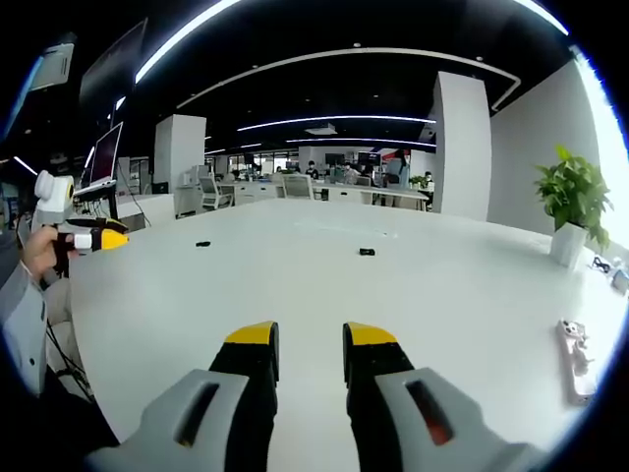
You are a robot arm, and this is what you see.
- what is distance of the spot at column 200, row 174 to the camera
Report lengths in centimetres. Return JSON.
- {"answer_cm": 359.4}
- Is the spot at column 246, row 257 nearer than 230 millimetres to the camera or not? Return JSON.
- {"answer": false}
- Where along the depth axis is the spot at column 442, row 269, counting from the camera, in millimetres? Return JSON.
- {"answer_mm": 322}
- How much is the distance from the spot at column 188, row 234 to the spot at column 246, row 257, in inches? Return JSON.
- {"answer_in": 10.0}
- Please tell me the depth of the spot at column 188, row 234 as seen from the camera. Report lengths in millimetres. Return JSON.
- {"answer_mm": 494}
